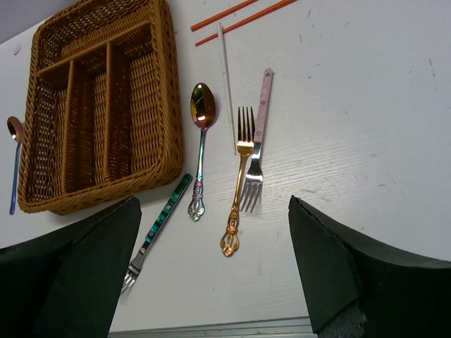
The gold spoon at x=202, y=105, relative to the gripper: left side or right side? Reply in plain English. Left, no doubt.
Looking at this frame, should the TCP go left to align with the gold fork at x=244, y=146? no
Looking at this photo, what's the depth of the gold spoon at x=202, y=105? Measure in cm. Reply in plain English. Around 40.0 cm.
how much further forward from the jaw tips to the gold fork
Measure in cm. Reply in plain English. Looks like 19.1 cm.
